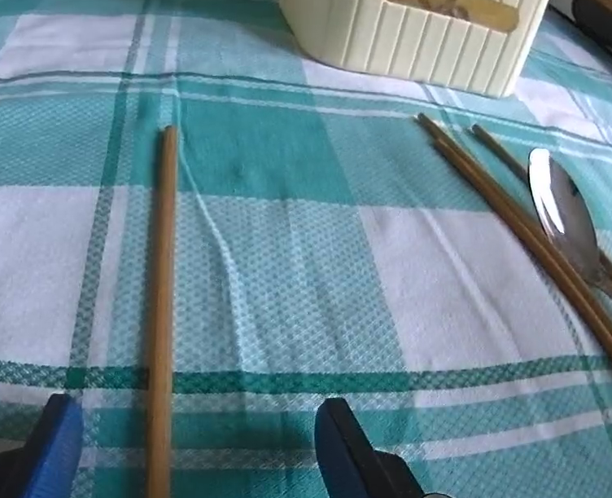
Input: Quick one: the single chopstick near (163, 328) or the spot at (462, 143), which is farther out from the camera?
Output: the spot at (462, 143)
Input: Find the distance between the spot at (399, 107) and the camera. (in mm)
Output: about 269 millimetres
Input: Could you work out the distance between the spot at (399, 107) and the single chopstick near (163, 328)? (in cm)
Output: about 18.9 centimetres
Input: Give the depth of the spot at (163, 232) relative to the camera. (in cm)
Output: about 16.4 centimetres
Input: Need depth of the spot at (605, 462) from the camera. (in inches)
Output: about 5.5 inches
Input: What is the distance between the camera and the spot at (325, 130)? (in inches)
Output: about 9.3 inches
